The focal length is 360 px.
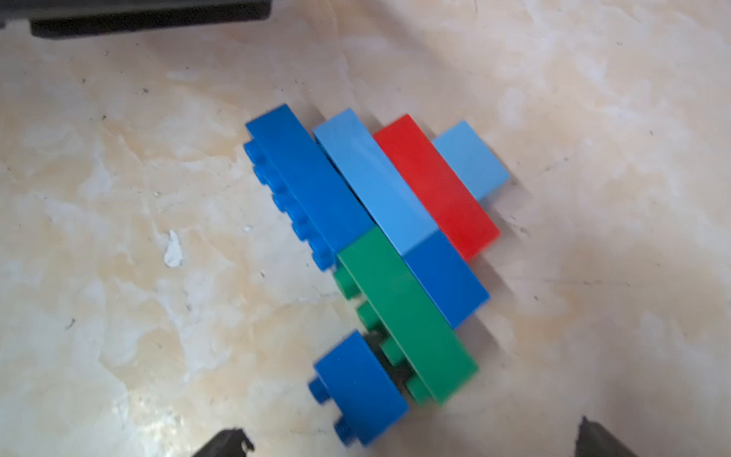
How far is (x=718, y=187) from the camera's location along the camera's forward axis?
17.8 centimetres

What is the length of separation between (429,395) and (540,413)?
5.8 centimetres

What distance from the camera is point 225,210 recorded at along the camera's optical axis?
18.2cm

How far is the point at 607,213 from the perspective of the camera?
175 mm

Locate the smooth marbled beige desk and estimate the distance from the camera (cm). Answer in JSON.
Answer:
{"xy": [669, 98], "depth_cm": 19.8}

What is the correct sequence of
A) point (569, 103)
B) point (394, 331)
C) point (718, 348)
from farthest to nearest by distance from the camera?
1. point (569, 103)
2. point (718, 348)
3. point (394, 331)

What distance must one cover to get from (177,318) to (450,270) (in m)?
0.119

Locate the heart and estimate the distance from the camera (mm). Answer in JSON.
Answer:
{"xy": [389, 245], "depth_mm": 142}

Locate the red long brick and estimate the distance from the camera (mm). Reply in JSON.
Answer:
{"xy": [436, 186], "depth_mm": 149}

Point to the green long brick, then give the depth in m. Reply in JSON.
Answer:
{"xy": [406, 311], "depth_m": 0.133}

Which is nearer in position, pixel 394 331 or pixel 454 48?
pixel 394 331

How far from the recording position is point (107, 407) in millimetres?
155

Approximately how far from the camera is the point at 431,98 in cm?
20.1

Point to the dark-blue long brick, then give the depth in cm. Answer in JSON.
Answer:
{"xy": [304, 177], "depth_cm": 15.2}

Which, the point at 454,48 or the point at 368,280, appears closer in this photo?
the point at 368,280

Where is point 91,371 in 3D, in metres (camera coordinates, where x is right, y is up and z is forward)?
(-0.111, -0.055, 0.160)

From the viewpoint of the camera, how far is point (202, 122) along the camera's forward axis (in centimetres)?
19.9

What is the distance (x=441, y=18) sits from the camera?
0.220 metres

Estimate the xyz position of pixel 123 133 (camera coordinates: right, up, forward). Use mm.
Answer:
(-117, 43, 197)

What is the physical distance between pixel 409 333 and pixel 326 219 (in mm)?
52

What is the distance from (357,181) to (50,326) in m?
0.141

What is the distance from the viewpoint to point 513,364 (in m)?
0.153
